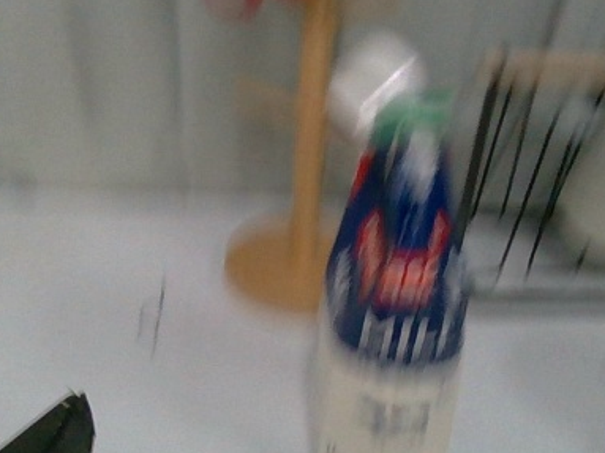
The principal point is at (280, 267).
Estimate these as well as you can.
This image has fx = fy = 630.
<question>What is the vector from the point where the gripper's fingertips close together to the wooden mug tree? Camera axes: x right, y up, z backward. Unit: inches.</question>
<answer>[0.5, 4.9, -12.9]</answer>
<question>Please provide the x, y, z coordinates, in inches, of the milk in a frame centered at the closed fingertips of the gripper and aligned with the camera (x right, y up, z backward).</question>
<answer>[1.4, 0.7, -5.8]</answer>
